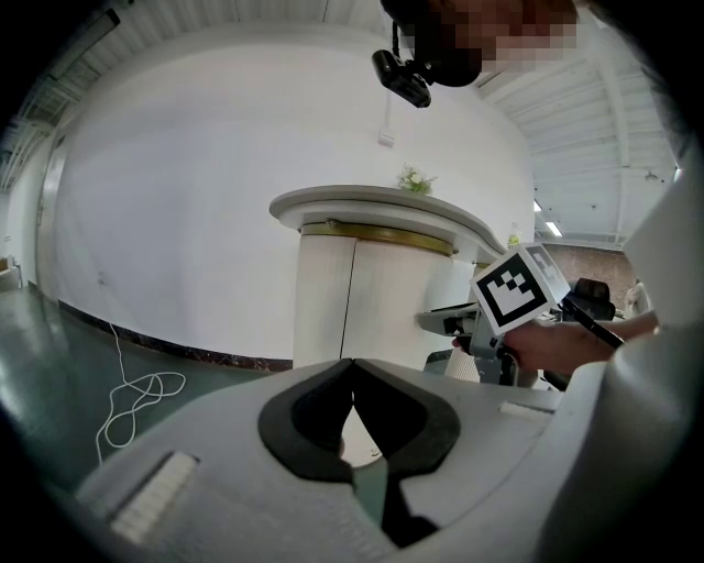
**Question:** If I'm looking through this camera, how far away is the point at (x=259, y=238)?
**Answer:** around 66.6 centimetres

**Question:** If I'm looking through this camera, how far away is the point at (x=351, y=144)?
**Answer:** around 68.1 centimetres

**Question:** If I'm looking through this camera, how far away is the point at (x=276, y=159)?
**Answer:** around 61.5 centimetres

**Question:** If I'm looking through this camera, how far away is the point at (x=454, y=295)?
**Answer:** around 100.6 centimetres

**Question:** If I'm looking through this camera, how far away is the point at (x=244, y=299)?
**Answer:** around 69.6 centimetres

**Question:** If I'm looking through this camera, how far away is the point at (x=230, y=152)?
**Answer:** around 54.7 centimetres

